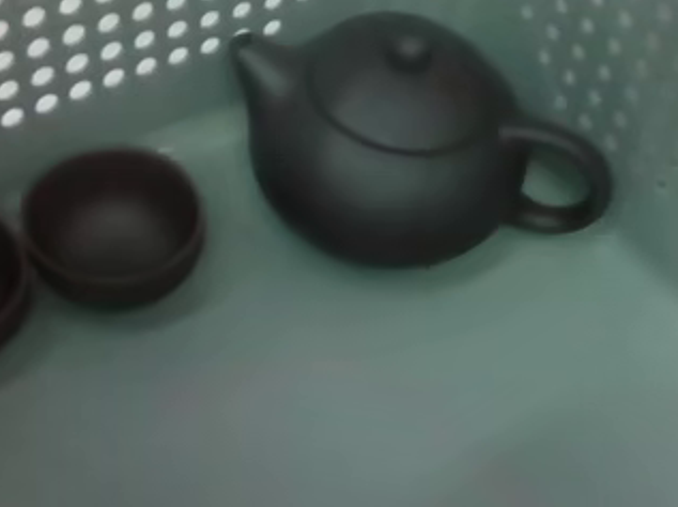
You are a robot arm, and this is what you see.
> What's the straight distance from the surface at 45,437 over to the surface at 317,398, in cm?
Roughly 7.0 centimetres in a straight line.
> Distance of the surface at 441,403 relative to the surface at 569,78, in cm?
Somewhere around 10.4 centimetres.
> Estimate the true distance between the surface at 649,161 and the surface at 206,341. Measure in cm.
13.5 centimetres or so.
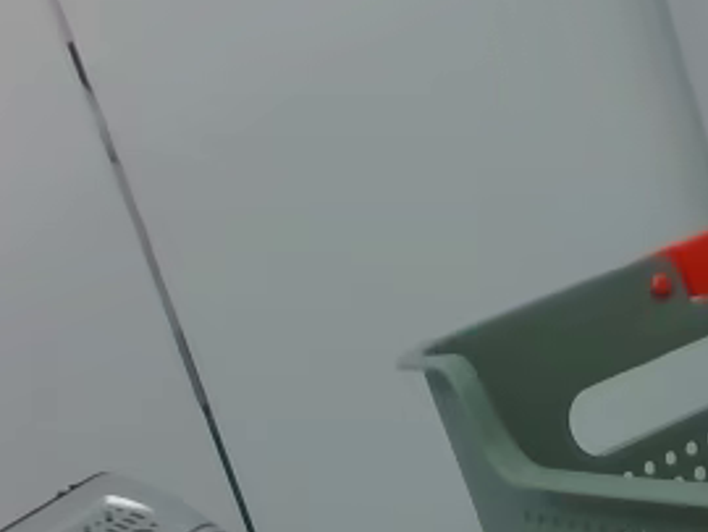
> What's the straight distance from the surface at 468,297 over to the surface at 208,478, in cm?
Roughly 18.0 centimetres in a straight line.
> Distance of the surface at 609,250 relative to the surface at 192,237, in cm?
Somewhere around 24.3 centimetres.
> Estimate the true distance between the surface at 156,90 and the surface at 331,250. Measure in cm.
12.8 centimetres or so.
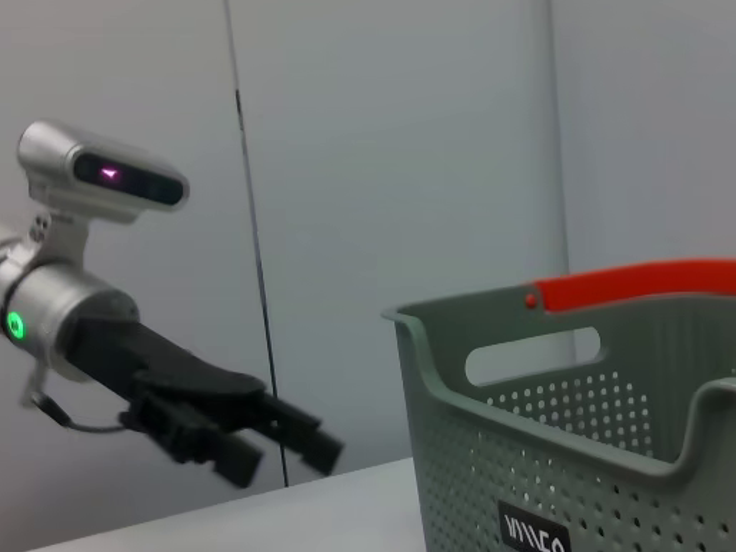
> What's the straight distance from the surface at 206,486 over to the surface at 197,39, in cm?
Roughly 44.2 centimetres in a straight line.
> Distance of the surface at 509,116 relative to the surface at 385,512, in cm?
Somewhere around 44.1 centimetres.
> Estimate the true distance between the surface at 725,422 and the surface at 416,245. Measure in cm.
64.4 centimetres or so.
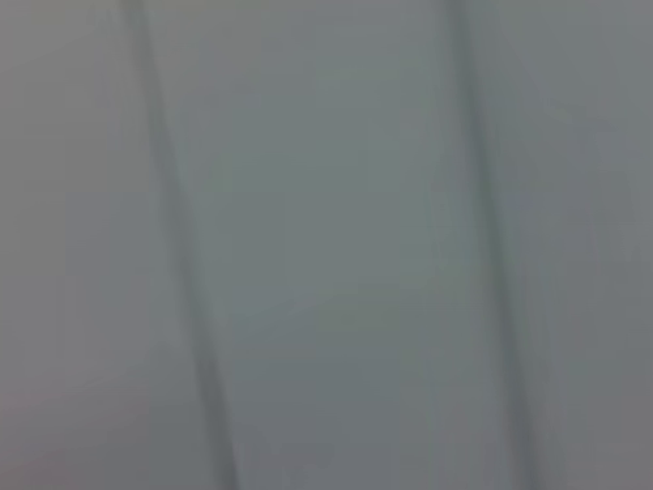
> What's the straight distance from the surface at 175,286 over to the surface at 209,437, in cm?
Roughly 13.2 centimetres in a straight line.
> Distance of the surface at 197,102 relative to the surface at 429,370, in cm?
Somewhere around 30.3 centimetres.
> Estimate the true distance between the surface at 254,442 and the surface at 555,133. Measure in cm.
36.0 centimetres or so.
